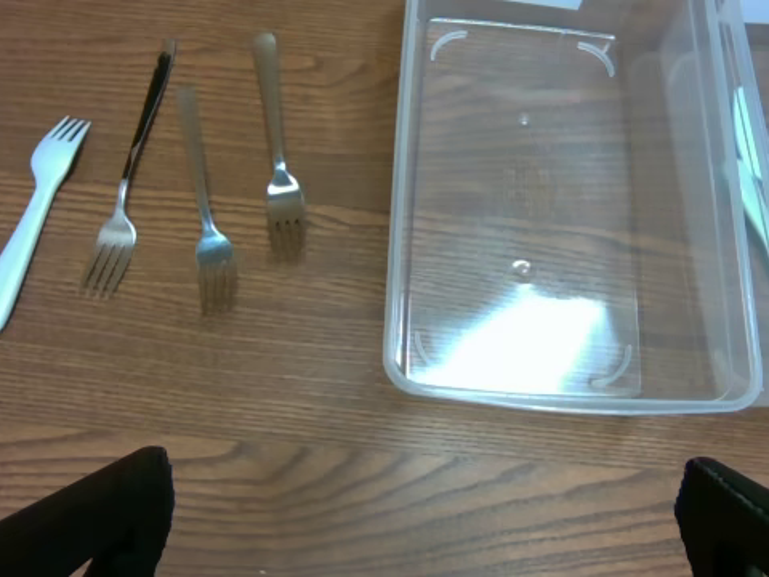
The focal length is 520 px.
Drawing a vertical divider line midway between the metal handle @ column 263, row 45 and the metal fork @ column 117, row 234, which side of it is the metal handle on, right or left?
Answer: right
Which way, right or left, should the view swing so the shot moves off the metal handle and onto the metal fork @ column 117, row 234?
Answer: left
